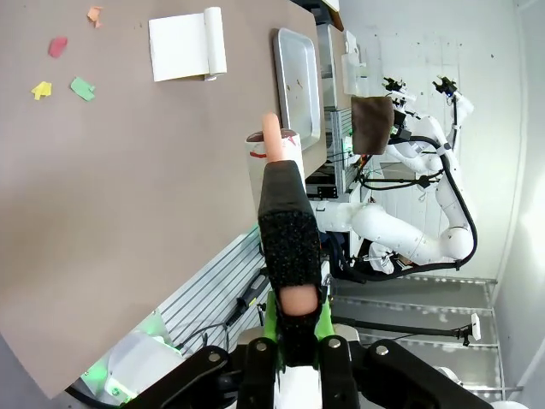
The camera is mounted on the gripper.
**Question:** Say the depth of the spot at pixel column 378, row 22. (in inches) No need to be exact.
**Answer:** 123 in

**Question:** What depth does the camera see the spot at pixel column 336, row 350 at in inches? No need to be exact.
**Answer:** 4 in

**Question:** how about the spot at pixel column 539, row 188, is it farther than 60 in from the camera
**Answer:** Yes

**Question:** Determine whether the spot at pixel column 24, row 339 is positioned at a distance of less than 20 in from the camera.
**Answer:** Yes

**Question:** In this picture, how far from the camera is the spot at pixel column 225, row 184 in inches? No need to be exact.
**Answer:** 24 in

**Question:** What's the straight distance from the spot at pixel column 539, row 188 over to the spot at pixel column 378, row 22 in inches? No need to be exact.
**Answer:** 106 in

